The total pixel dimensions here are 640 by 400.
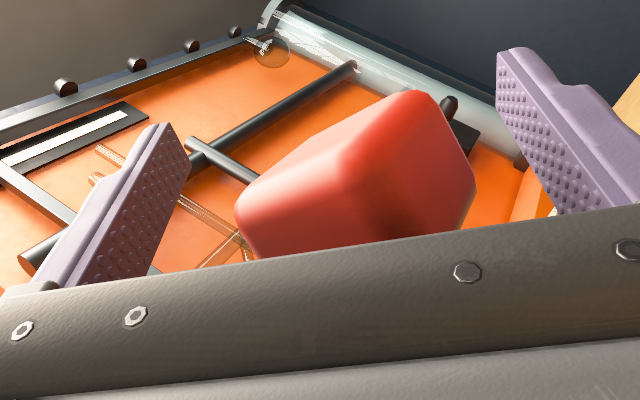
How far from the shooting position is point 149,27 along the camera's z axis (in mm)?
2540

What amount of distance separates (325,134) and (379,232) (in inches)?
1.43

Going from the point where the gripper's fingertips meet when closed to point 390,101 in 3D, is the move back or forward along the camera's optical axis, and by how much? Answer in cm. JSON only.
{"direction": "back", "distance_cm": 5.2}

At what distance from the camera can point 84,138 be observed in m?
1.395

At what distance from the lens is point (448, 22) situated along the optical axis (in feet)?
9.839

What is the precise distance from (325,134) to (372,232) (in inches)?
1.41

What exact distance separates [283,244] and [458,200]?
0.040 metres

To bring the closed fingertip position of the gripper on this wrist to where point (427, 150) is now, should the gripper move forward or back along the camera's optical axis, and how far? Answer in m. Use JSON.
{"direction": "back", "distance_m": 0.059}

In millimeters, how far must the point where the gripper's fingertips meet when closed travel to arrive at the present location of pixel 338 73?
1991

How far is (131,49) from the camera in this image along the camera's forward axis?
8.221 feet

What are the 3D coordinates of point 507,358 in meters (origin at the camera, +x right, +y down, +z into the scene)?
(0.021, 0.018, 0.049)

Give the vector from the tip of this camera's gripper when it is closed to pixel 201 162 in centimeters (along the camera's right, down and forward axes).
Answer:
(-37.7, -8.8, 120.8)

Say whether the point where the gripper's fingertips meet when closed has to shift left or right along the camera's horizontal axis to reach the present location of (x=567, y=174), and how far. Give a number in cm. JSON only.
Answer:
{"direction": "right", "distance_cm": 5.2}

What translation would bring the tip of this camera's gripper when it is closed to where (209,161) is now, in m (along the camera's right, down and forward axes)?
(-0.357, -0.093, 1.229)

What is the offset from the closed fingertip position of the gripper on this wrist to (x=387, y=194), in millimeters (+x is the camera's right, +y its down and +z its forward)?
(9, 29, -72)

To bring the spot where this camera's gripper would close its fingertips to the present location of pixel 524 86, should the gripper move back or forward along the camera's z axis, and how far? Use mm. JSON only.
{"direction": "back", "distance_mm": 34}

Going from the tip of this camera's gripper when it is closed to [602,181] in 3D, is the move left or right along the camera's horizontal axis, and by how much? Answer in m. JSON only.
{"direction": "right", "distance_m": 0.052}

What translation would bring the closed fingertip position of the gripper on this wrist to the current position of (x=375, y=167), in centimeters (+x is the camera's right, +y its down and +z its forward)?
(0.7, 2.4, -7.3)

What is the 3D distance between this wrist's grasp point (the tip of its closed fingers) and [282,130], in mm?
1607

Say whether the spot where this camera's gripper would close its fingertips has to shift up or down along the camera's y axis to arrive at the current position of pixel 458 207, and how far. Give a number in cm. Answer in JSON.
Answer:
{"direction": "down", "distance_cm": 3.1}
